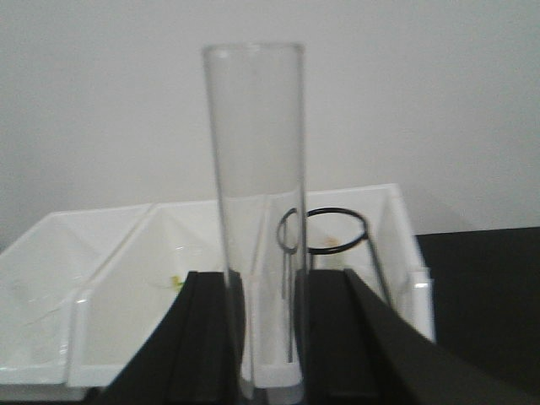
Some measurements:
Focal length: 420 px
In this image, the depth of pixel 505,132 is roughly 20.9 inches.
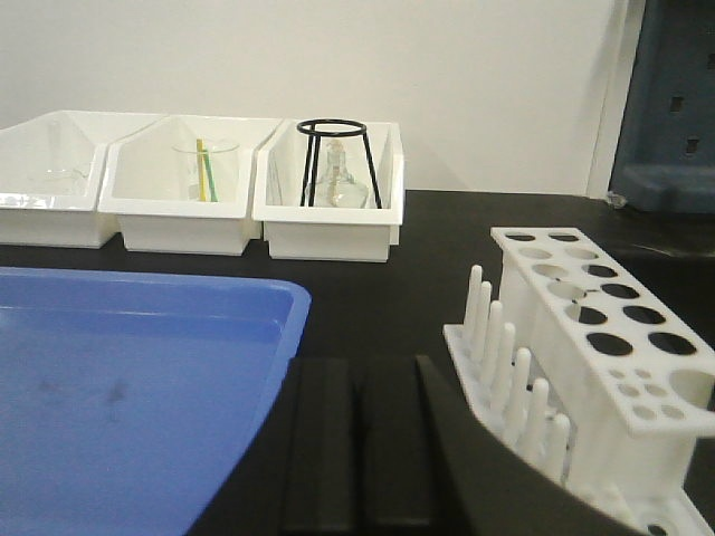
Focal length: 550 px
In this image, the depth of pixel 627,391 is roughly 10.5 inches.
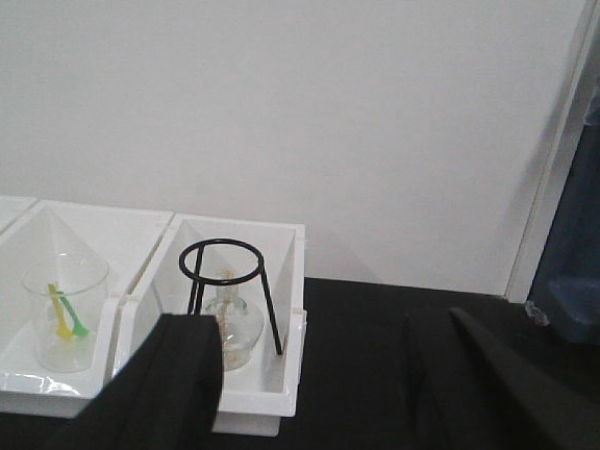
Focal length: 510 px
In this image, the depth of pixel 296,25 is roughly 23.0 inches.
